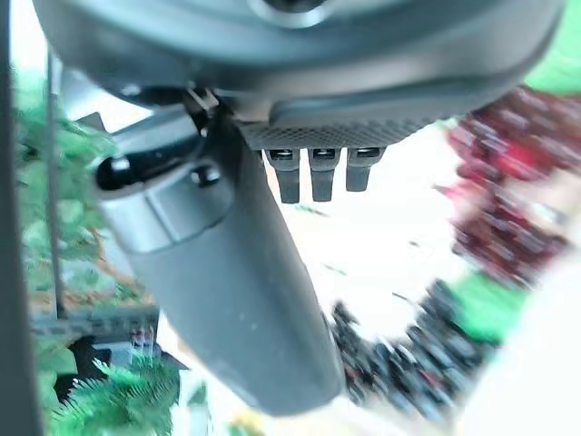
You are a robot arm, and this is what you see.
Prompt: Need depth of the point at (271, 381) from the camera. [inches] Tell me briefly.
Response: The point at (271, 381) sits about 3.1 inches away.

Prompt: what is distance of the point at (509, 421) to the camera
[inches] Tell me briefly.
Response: About 8.9 inches from the camera.

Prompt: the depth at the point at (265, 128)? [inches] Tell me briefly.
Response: I'd say 2.9 inches.

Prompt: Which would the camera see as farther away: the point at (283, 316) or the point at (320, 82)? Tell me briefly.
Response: The point at (283, 316) is further away.

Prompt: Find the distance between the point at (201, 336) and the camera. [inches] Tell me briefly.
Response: 2.6 inches or so.

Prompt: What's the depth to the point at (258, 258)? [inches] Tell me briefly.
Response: About 2.5 inches.

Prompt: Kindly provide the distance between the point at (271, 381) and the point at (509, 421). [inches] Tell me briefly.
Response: Around 10.7 inches, point to point.

